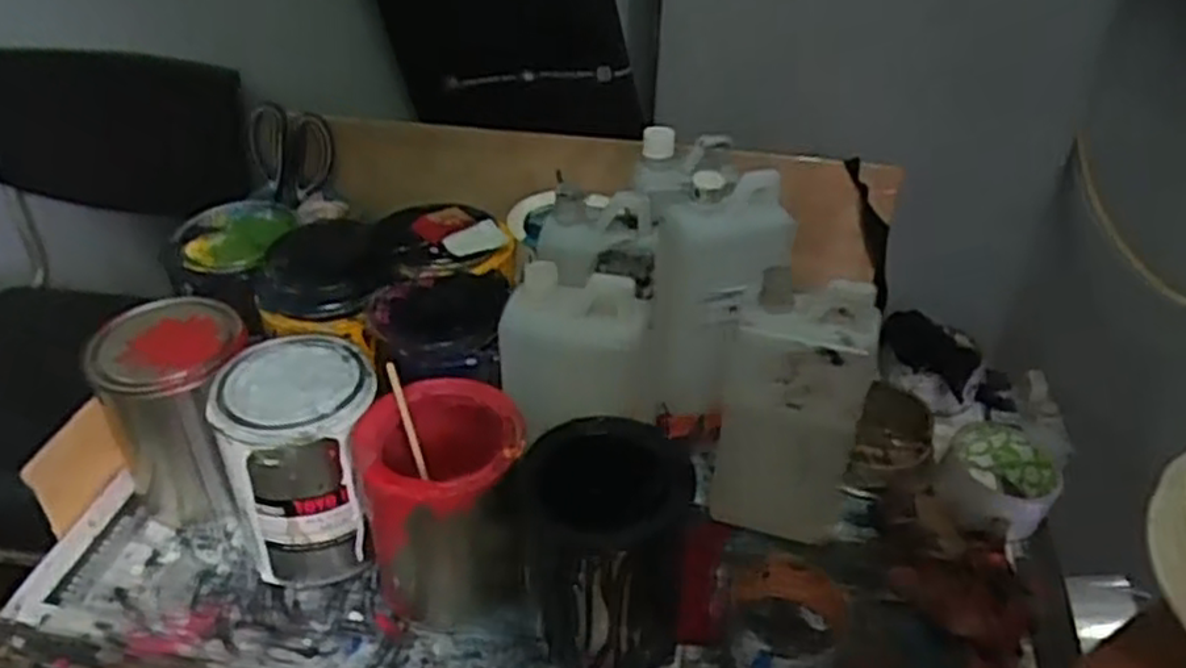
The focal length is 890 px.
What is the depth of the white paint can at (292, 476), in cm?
64.8
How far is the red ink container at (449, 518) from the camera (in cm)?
61.4
